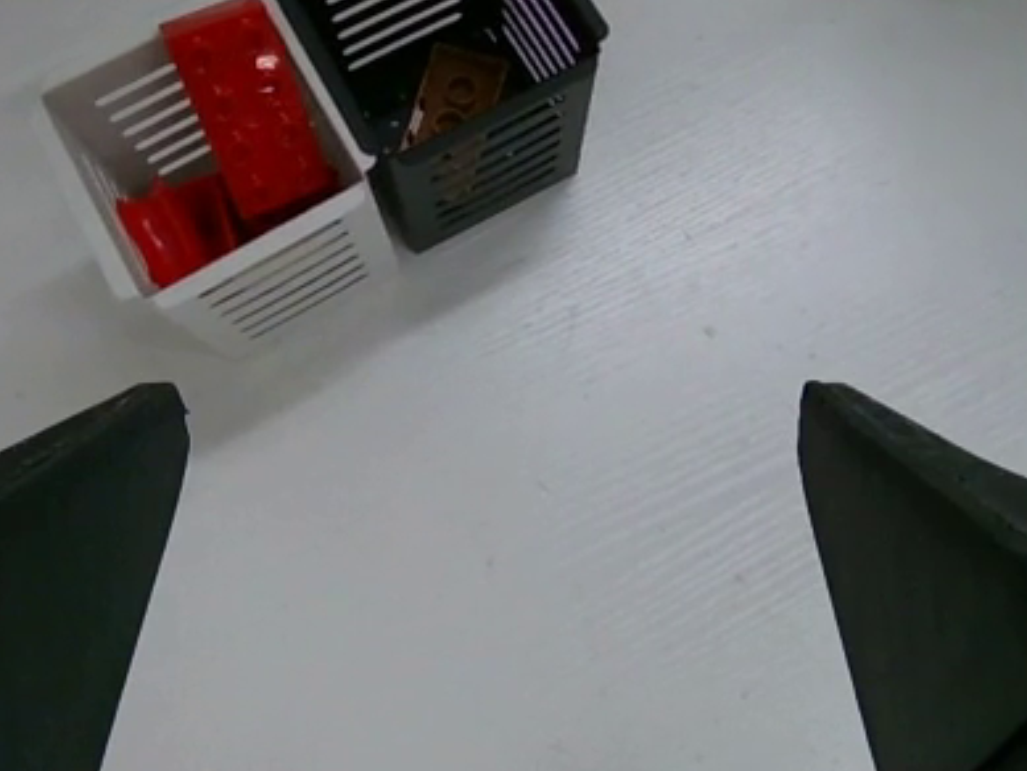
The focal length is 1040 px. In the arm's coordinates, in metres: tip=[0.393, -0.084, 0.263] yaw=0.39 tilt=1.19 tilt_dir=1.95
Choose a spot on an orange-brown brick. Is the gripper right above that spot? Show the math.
Orange-brown brick: pixel (455, 88)
Spot straight below the gripper: (507, 531)
Offset right in the picture ≈ -0.020 m
Offset up in the picture ≈ 0.176 m
Picture right, in the arm's axes = (cos(yaw), sin(yaw)) = (cos(0.39), sin(0.39)) = (0.925, 0.380)
Picture up, in the arm's axes = (-sin(yaw), cos(yaw)) = (-0.380, 0.925)
Move = offset right * picture right + offset up * picture up = -0.020 * (0.925, 0.380) + 0.176 * (-0.380, 0.925) = (-0.085, 0.155) m
Target = tip + move = (0.393, -0.084) + (-0.085, 0.155) = (0.308, 0.071) m
Length of the move = sqrt((-0.085)^2 + 0.155^2) = 0.177 m
Lined up (within 0.02 m)? 0.177 >= 0.02, so no
